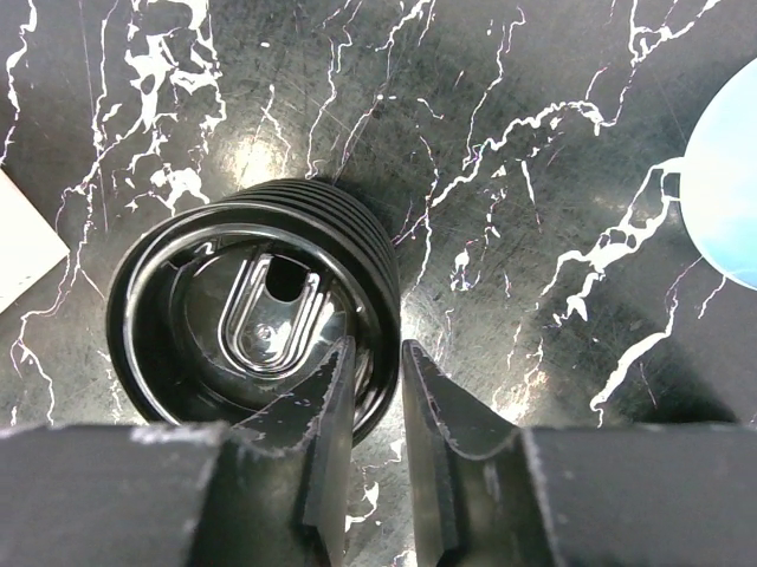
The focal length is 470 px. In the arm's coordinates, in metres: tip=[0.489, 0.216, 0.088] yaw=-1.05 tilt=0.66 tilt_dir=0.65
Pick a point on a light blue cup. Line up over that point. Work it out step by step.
Light blue cup: pixel (718, 176)
Where the gripper would land: (377, 348)
Error right in the image ≈ 0.128 m
Error up in the image ≈ 0.053 m
Image right, in the arm's axes = (cos(yaw), sin(yaw)) = (cos(-1.05), sin(-1.05)) = (0.498, -0.867)
Image up, in the arm's axes = (-sin(yaw), cos(yaw)) = (0.867, 0.498)
Move = error right × image right + error up × image up = 0.128 × (0.498, -0.867) + 0.053 × (0.867, 0.498) = (0.110, -0.085) m
Target = tip + move = (0.489, 0.216) + (0.110, -0.085) = (0.599, 0.131) m
Distance to move = √(0.110² + (-0.085)²) = 0.139 m
Already lined up (within 0.02 m)? 0.139 ≥ 0.02, so no
